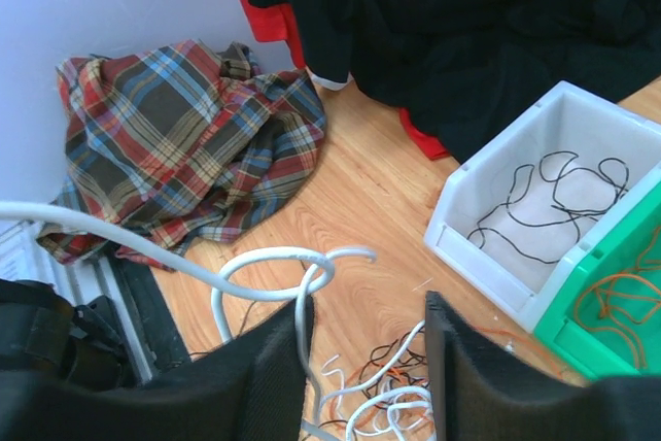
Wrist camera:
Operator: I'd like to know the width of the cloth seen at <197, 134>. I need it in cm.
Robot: 26.4
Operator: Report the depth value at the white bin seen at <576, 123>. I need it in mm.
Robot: 389
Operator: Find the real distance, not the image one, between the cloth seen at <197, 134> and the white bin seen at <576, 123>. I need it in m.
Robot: 0.363
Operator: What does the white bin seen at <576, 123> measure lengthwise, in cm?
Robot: 18.5
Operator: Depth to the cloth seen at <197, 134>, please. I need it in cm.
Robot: 44.4
